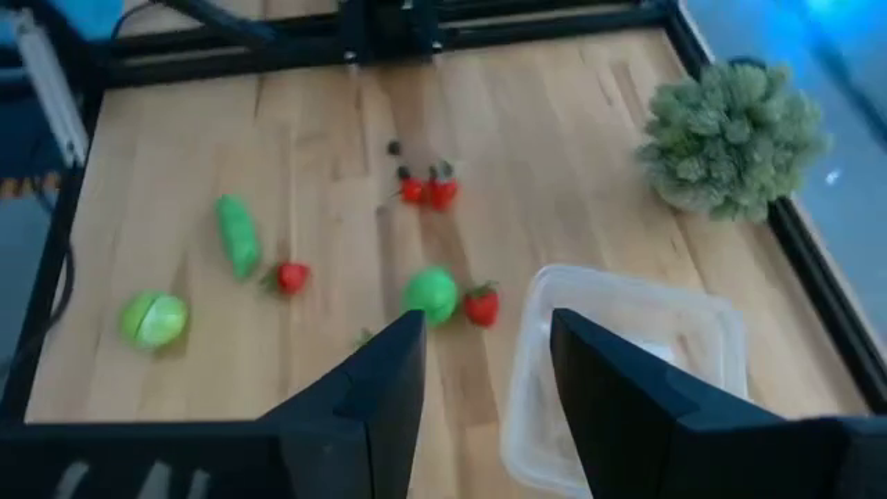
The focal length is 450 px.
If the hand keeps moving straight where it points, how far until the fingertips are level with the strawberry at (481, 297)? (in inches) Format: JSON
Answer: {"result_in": 10.4}
